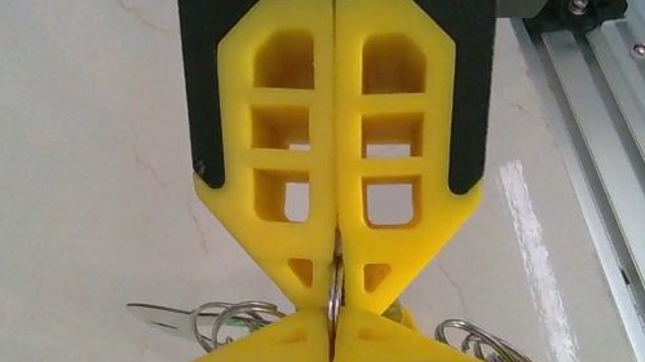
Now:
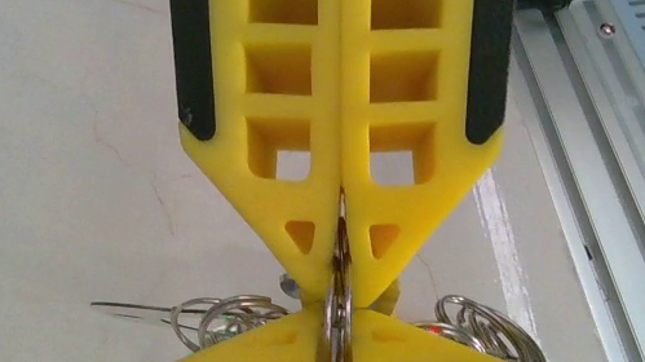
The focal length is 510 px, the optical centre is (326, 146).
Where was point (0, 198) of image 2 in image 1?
[45, 216]
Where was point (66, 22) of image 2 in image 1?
[109, 49]
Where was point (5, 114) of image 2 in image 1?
[52, 136]
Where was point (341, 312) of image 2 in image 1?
moved
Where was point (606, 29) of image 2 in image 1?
[640, 49]
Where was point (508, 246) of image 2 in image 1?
[541, 269]
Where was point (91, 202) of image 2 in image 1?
[129, 220]
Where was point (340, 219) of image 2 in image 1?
moved
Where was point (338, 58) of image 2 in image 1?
moved
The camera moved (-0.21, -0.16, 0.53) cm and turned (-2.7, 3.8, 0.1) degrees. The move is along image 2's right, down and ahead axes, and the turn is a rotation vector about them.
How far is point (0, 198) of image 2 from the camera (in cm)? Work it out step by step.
Same point in image 1: (45, 216)
Lens distortion: small
Without the rotation = (45, 216) rotated by (2.7, -3.8, -0.1) degrees = (1, 194)
Parallax in y = 194 − 198 = -4 px, too small to triangulate
Depth by eye ≈ 29.9 cm
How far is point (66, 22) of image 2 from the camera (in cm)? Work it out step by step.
Same point in image 1: (109, 49)
Lens distortion: small
Without the rotation = (109, 49) rotated by (2.7, -3.8, -0.1) degrees = (65, 21)
Parallax in x = 65 − 66 = -1 px, too small to triangulate
Depth by eye ≈ 35.8 cm
